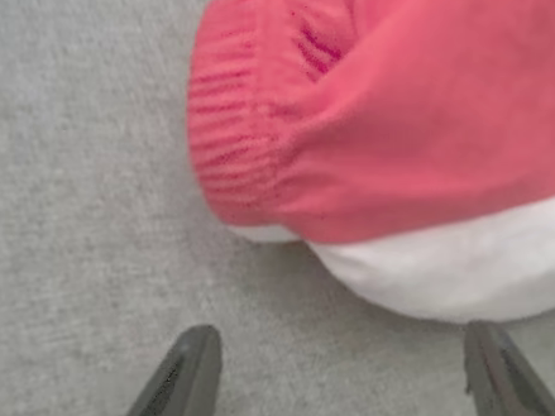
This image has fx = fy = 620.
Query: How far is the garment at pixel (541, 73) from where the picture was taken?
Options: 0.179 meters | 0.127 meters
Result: 0.127 meters
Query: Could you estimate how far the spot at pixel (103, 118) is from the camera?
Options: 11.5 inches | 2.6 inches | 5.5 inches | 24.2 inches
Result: 5.5 inches
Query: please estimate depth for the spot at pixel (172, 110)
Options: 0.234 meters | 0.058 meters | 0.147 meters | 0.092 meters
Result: 0.147 meters
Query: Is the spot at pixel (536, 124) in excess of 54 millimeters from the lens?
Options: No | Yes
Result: Yes
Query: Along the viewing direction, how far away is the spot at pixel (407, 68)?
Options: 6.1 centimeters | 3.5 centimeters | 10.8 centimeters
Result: 10.8 centimeters
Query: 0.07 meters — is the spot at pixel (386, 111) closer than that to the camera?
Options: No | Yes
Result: No
